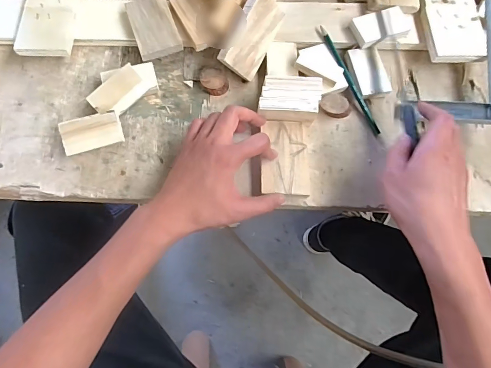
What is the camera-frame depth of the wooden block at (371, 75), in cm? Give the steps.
Edge pixels: (357, 48), (377, 95)
Actual span across the line of sight ≈ 6.9 cm
Span in pixels = √((377 − 357)² + (95 − 48)²) = 51 px
Focal length ≈ 350 px
Distance from the camera = focal length × actual span ÷ span in pixels = 350 × 6.9 ÷ 51 = 47.4 cm
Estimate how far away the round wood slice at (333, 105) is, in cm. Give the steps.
Edge pixels: (319, 107), (351, 107)
Actual span across the line of sight ≈ 4.3 cm
Span in pixels = 351 − 319 = 32 px
Distance from the camera = focal length × actual span ÷ span in pixels = 350 × 4.3 ÷ 32 = 47.0 cm
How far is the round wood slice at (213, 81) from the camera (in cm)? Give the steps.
Edge pixels: (199, 81), (228, 81)
Actual span across the line of sight ≈ 4.0 cm
Span in pixels = 228 − 199 = 29 px
Distance from the camera = focal length × actual span ÷ span in pixels = 350 × 4.0 ÷ 29 = 48.3 cm
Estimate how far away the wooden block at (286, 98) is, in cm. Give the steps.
Edge pixels: (259, 98), (321, 98)
Actual span across the line of sight ≈ 7.8 cm
Span in pixels = 321 − 259 = 62 px
Distance from the camera = focal length × actual span ÷ span in pixels = 350 × 7.8 ÷ 62 = 44.0 cm
